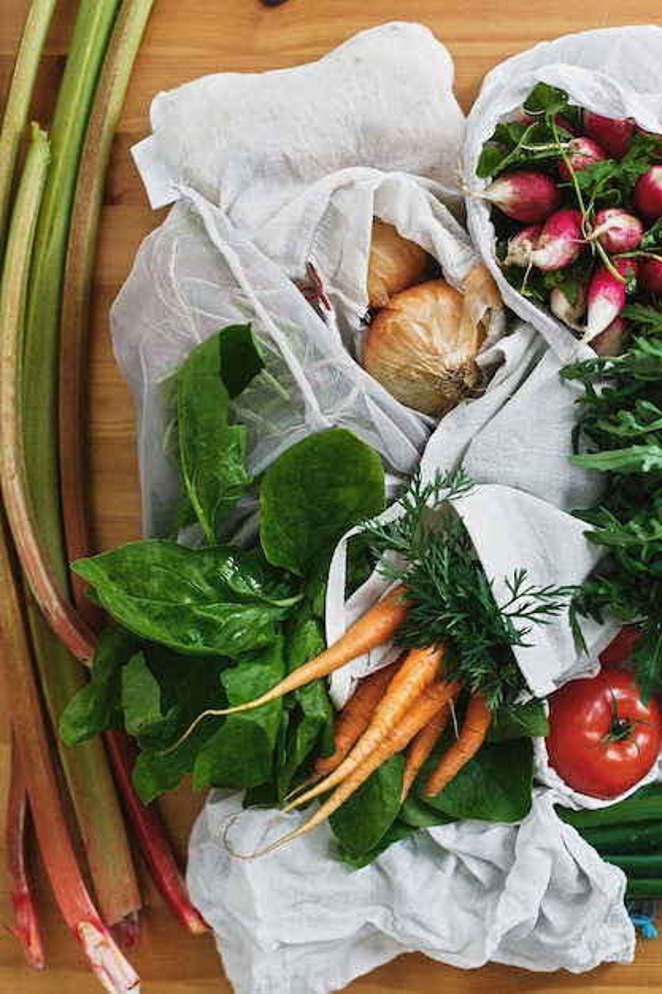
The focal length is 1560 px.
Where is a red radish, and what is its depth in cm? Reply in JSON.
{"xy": [607, 296], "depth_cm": 89.2}
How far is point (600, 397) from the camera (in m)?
0.912
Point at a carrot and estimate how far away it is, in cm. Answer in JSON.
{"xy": [326, 661], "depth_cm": 90.3}
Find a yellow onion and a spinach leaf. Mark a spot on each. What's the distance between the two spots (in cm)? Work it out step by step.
Yellow onion: at (432, 342), depth ≈ 94.6 cm
Spinach leaf: at (189, 596), depth ≈ 90.3 cm
Difference across the image ≈ 20.8 cm
Depth difference = 94.6 − 90.3 = 4.3 cm
Total distance = √(difference across the image² + depth difference²) = √(20.8² + 4.3²) = 21.2 cm
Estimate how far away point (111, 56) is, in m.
1.027
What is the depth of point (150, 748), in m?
0.931
